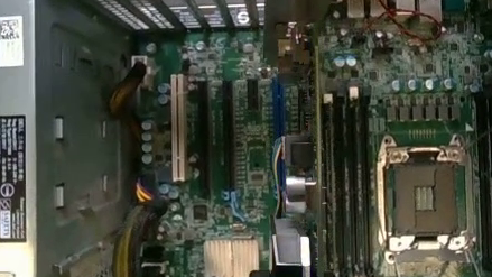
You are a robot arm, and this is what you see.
Question: How wide is the CPU socket, so I know how far to open the claw? Round it.
Answer: 7 cm.

